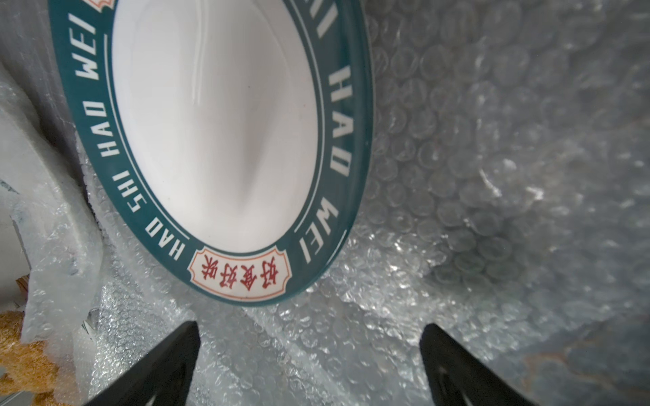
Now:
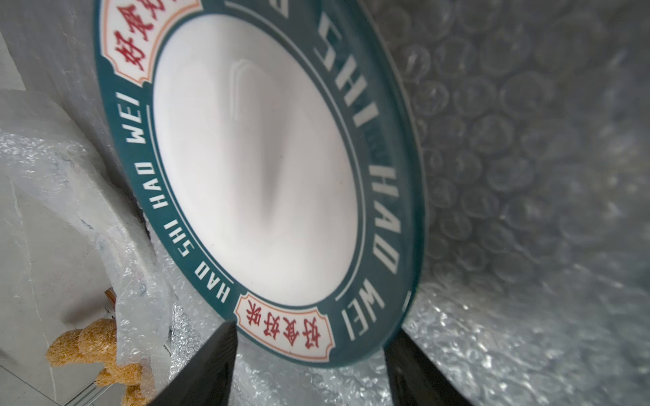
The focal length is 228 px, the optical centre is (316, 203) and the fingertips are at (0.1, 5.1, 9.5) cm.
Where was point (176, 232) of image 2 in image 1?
[127, 185]
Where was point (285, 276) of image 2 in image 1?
[245, 224]
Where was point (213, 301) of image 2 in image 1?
[165, 259]
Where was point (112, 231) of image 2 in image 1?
[41, 191]
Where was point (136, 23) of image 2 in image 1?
out of view
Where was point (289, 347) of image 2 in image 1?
[246, 292]
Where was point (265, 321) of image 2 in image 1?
[222, 273]
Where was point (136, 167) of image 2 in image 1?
[85, 107]
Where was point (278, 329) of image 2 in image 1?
[235, 278]
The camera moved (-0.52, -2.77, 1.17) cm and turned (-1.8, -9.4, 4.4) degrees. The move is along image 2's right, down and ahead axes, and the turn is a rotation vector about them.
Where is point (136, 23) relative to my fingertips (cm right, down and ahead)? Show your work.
Match in image 1: out of view, so can't triangulate
Depth by eye ≈ 11.4 cm
Right of the camera ≈ -9.0 cm
Down from the camera ≈ -8.4 cm
From the fingertips = (right, down, depth) − fingertips = (-9.0, -8.4, 11.4) − (0.1, 5.1, 9.5) = (-9.1, -13.5, 1.9) cm
Would closing now pinch that exact spot? no
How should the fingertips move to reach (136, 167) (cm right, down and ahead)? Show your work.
Match in image 1: (85, 107)
Lens distortion: small, but non-square pixels can throw off triangulation
Depth by eye ≈ 16.2 cm
Right of the camera ≈ -12.7 cm
Down from the camera ≈ -2.4 cm
From the fingertips = (right, down, depth) − fingertips = (-12.7, -2.4, 16.2) − (0.1, 5.1, 9.5) = (-12.8, -7.5, 6.7) cm
Would closing now pinch that exact spot? no
